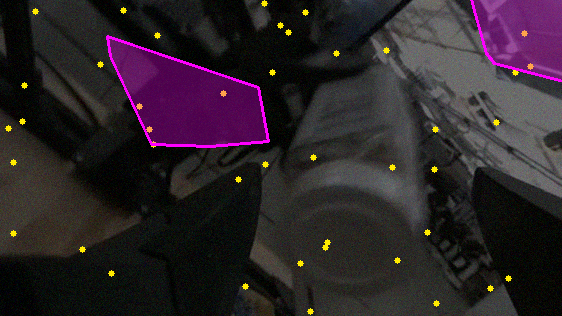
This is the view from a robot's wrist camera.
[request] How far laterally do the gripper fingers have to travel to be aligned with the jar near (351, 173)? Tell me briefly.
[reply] It's 0.5 centimetres to the left.
